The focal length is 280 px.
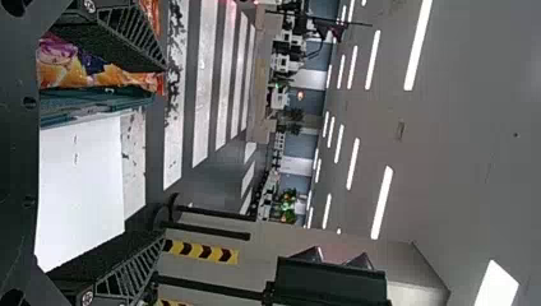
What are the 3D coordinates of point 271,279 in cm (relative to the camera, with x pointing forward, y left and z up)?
(252.5, -0.5, -117.6)

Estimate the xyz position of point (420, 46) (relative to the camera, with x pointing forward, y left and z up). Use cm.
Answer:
(371.8, -202.7, 142.7)

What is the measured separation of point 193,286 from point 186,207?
51.87 inches

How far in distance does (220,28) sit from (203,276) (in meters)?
2.99

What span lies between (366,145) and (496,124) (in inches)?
138.72

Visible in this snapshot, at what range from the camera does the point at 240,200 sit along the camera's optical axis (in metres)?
7.26

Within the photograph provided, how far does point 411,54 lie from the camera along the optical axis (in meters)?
4.03

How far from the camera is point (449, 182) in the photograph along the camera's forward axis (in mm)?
2643

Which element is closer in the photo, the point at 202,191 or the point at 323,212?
the point at 202,191

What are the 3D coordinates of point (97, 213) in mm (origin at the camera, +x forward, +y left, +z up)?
(621, 391, -140)

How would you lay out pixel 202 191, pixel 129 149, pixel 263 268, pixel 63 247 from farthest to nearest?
pixel 202 191
pixel 263 268
pixel 129 149
pixel 63 247

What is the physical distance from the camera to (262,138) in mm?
6900

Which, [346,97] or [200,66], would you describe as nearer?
[200,66]

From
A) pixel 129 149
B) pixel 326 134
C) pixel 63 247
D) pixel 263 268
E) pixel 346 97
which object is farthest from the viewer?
pixel 326 134

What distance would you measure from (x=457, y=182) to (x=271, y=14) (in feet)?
17.19

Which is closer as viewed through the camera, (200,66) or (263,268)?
(263,268)

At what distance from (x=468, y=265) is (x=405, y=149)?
1854 millimetres

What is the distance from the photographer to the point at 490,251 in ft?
6.61

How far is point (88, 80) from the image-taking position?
407 millimetres

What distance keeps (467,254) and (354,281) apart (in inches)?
46.41

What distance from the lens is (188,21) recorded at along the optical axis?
266.4 centimetres

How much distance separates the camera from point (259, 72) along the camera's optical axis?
6.99m

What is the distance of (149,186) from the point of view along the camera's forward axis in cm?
238.7
